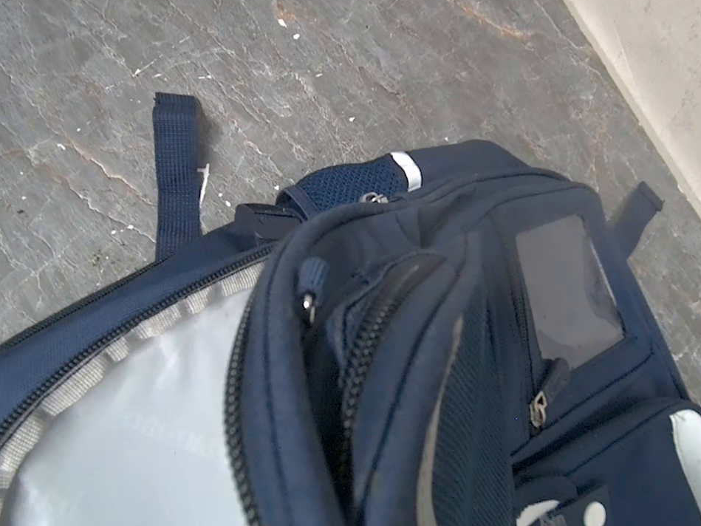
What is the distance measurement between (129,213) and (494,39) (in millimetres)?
327

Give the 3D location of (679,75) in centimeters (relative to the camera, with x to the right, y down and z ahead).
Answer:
(29.2, -15.5, 44.8)

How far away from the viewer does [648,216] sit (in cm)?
42.3

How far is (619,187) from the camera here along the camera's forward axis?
424 millimetres

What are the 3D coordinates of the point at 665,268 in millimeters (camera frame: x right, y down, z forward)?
(261, 5, 412)

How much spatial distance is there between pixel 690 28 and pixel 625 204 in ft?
0.49

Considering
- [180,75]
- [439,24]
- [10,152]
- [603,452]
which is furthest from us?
[439,24]

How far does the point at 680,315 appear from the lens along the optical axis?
40.2 centimetres

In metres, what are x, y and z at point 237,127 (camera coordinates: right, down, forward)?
(-0.077, -0.086, 0.341)

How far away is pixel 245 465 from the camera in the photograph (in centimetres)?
8.7

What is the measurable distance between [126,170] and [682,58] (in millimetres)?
461

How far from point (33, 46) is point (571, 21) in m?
0.44

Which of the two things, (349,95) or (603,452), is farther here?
(349,95)

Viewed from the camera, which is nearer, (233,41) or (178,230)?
(178,230)

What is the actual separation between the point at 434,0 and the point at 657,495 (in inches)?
14.81

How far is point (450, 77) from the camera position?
40.8 centimetres

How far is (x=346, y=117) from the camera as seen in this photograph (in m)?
0.37

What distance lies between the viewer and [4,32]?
0.32 m

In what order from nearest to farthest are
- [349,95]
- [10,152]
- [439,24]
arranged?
[10,152], [349,95], [439,24]

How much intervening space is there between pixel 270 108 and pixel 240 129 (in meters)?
0.03

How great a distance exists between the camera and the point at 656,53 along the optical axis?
0.46 meters

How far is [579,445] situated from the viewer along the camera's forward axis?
25.3cm

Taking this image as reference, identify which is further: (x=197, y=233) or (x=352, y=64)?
(x=352, y=64)
